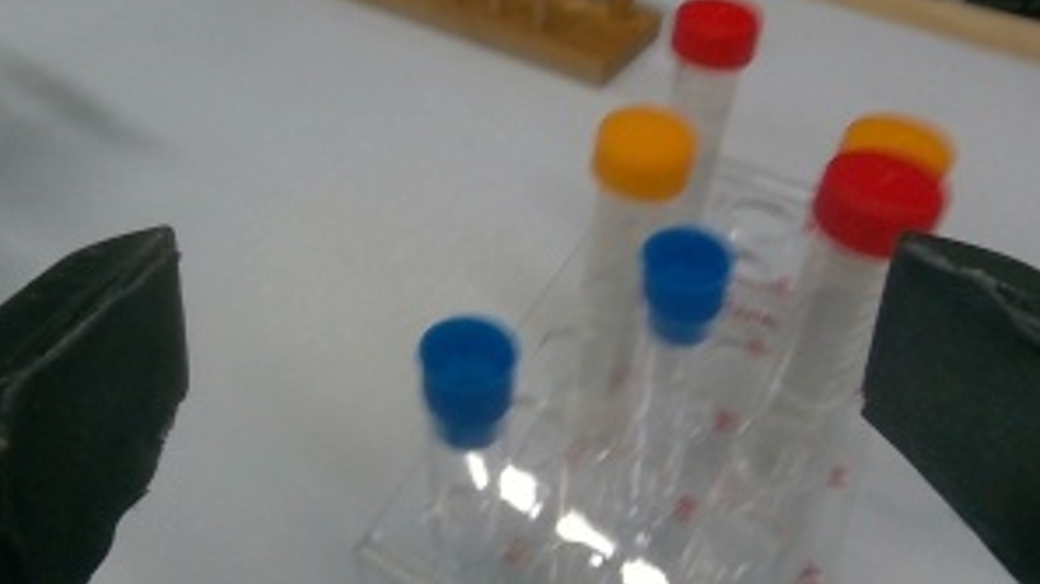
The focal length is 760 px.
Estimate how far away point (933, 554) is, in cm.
21.4
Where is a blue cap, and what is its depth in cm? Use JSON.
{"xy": [467, 351], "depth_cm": 12.8}
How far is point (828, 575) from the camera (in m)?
0.14
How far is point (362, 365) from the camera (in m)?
0.27
